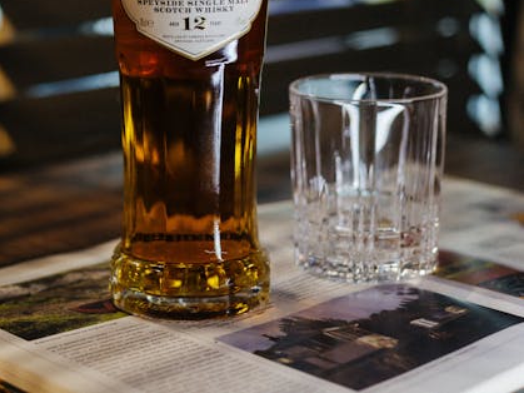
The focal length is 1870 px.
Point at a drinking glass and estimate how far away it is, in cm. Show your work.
Pixel: (367, 173)
Opposite edges: (367, 73), (367, 280)
Apparent span = 280 - 73 = 207 px
Physical span ≈ 10.6 cm
Distance from the camera = focal length × physical span / apparent span = 1870 × 10.6 / 207 = 95.8 cm
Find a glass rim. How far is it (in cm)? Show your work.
Pixel: (364, 75)
Opposite edges: (289, 85), (447, 89)
Apparent span = √((447 - 289)² + (89 - 85)²) = 158 px
Physical span ≈ 8.3 cm
Distance from the camera = focal length × physical span / apparent span = 1870 × 8.3 / 158 = 98.2 cm
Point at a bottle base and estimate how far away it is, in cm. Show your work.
Pixel: (189, 287)
Opposite edges: (111, 287), (269, 285)
Apparent span = √((269 - 111)² + (287 - 285)²) = 158 px
Physical span ≈ 7.6 cm
Distance from the camera = focal length × physical span / apparent span = 1870 × 7.6 / 158 = 89.9 cm
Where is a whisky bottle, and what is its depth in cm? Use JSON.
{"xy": [189, 41], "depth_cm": 88.3}
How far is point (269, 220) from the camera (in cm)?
106.7
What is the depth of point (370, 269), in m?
0.944
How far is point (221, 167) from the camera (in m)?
0.913
